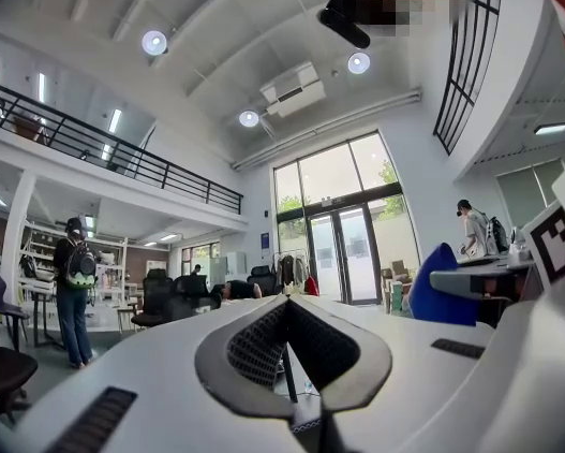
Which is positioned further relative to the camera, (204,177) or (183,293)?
(204,177)

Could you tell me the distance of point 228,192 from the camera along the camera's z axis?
541.1 centimetres

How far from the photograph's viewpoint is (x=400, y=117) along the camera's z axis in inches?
131.88

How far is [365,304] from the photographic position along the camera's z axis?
3.707 meters

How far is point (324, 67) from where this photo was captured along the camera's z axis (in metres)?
3.157

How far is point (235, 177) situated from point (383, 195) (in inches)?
194.39

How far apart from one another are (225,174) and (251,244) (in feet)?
8.575

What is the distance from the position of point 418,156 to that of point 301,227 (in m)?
3.733

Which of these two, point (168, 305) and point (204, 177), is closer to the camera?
point (168, 305)

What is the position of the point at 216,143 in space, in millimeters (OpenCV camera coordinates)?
(-2361, -2895, 5083)

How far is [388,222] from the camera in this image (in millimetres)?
3625

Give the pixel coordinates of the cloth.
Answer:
(434, 305)

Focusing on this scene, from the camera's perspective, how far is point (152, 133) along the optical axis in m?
3.364

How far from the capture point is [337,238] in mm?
4280

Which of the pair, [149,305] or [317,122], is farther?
[317,122]

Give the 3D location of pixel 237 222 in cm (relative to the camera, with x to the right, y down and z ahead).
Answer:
(-147.8, -11.4, 524.2)

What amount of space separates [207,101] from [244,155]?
7.490 ft

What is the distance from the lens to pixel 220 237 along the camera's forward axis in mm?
6073
